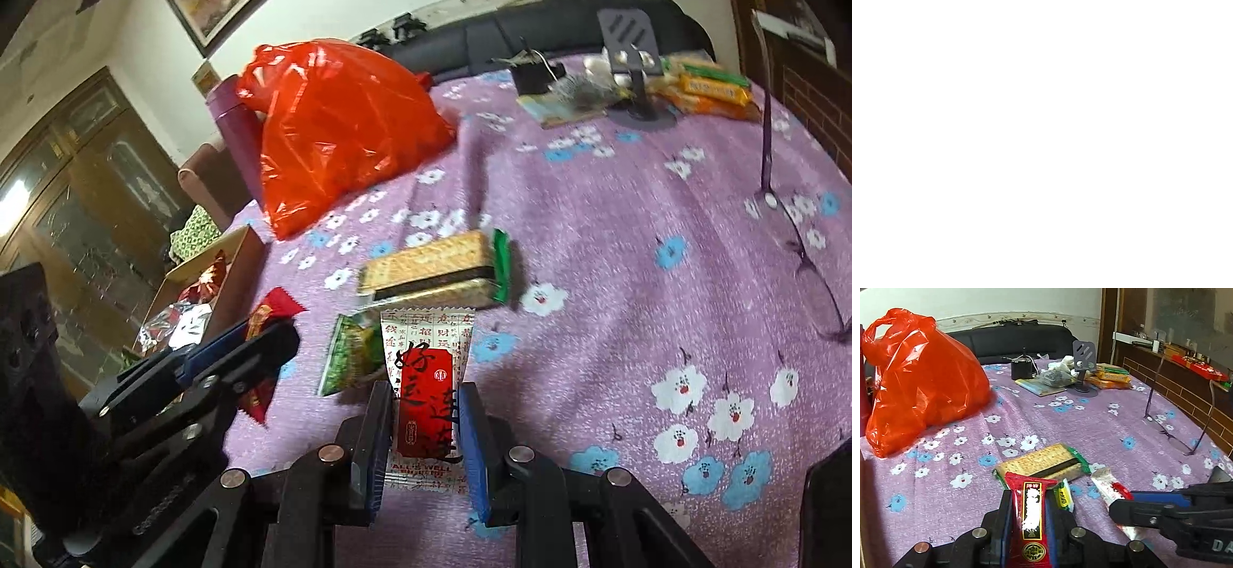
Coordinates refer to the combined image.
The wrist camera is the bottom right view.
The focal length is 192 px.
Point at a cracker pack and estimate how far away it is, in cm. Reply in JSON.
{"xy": [1045, 461], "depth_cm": 21.9}
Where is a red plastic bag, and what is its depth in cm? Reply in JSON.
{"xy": [921, 397], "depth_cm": 25.8}
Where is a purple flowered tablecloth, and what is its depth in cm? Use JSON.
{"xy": [1092, 428], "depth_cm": 30.8}
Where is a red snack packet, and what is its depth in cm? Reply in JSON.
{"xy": [1030, 525], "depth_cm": 10.1}
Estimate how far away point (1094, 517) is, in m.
0.180
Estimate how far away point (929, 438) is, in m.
0.278
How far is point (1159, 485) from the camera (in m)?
0.207
